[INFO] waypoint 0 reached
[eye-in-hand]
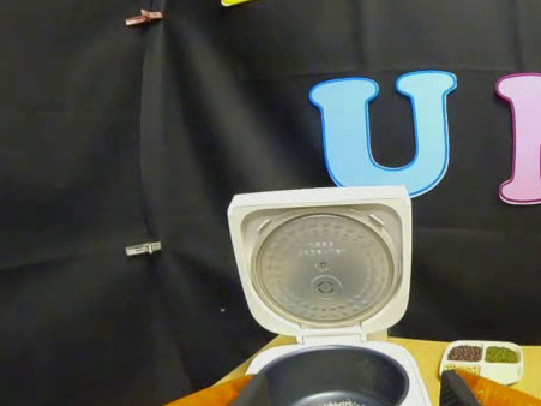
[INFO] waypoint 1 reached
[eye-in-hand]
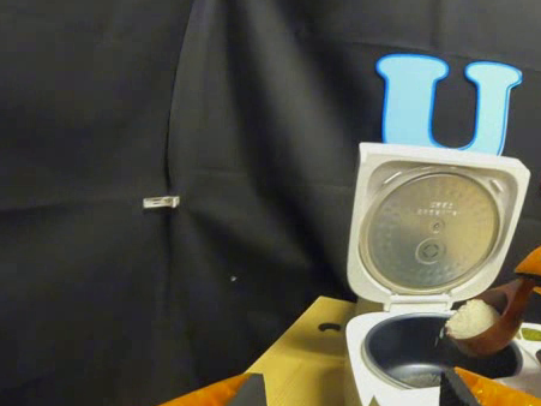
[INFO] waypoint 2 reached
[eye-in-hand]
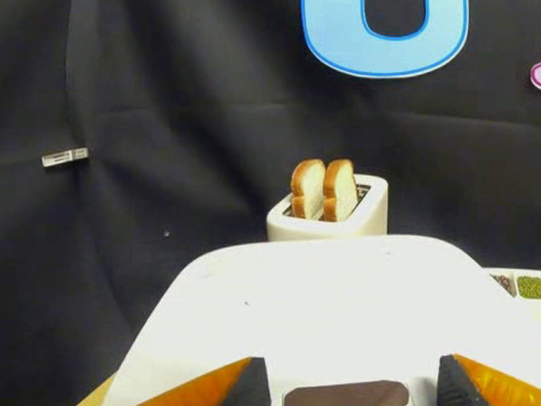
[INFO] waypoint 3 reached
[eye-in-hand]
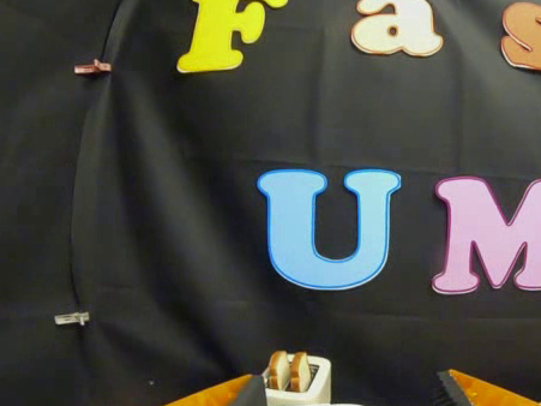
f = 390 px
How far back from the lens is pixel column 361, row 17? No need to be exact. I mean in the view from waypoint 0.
Maybe 781 mm.
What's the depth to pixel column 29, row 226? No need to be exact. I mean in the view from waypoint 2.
I'd estimate 688 mm.
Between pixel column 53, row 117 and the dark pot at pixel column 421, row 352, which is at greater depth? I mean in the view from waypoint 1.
Pixel column 53, row 117, it's more distant.
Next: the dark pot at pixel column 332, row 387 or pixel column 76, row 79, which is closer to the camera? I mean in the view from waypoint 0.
The dark pot at pixel column 332, row 387, by the look of it.
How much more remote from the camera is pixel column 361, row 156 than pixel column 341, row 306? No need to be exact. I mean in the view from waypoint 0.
I'd say 299 mm.
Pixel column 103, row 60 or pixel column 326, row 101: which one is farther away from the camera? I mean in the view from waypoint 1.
Pixel column 326, row 101, it's more distant.
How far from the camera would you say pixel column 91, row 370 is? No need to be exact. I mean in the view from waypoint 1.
That's 754 mm.
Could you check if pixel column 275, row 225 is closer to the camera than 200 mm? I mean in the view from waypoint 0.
No
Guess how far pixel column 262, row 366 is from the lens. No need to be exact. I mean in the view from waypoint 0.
Depth: 498 mm.
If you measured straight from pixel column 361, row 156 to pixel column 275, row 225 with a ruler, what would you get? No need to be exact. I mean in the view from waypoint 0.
About 422 mm.
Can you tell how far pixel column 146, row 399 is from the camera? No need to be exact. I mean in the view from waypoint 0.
Its depth is about 975 mm.
